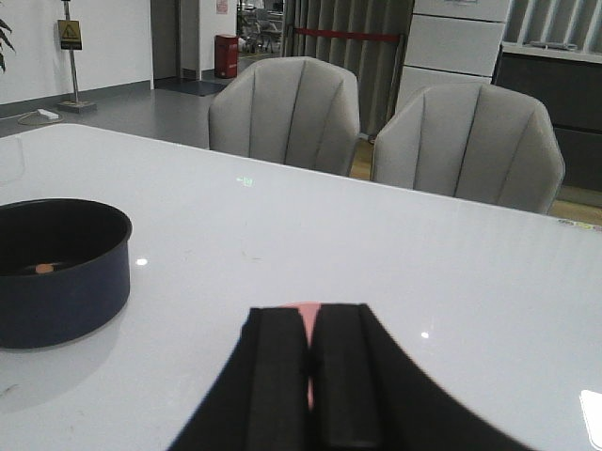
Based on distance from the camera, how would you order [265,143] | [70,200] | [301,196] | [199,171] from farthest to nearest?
[265,143] > [199,171] > [301,196] > [70,200]

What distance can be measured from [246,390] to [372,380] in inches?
0.93

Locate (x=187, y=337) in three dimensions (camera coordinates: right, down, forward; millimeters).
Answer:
(-112, 125, 471)

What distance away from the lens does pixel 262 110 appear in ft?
4.792

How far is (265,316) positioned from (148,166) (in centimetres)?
86.5

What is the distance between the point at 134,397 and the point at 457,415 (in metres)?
0.385

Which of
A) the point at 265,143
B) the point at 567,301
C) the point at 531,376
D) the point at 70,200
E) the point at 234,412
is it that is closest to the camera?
the point at 234,412

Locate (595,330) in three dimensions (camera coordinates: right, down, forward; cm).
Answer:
(34.9, 13.6, 54.8)

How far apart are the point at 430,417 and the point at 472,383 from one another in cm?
42.6

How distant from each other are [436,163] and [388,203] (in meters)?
0.528

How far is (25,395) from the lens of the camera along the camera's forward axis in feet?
1.281

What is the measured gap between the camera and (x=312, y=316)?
1.401 feet

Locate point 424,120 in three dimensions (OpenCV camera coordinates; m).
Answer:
(0.351, -0.261, 1.292)

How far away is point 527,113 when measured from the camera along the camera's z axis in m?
1.216

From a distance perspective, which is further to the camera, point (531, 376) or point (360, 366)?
point (531, 376)

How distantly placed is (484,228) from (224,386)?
2.521 feet

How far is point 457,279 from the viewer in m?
0.623

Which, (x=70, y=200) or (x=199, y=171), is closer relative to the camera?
(x=70, y=200)

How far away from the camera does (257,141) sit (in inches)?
58.37

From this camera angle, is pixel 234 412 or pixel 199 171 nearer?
pixel 234 412

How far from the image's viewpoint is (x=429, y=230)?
2.482 ft

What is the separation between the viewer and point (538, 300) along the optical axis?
596 mm

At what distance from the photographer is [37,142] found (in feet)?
3.232
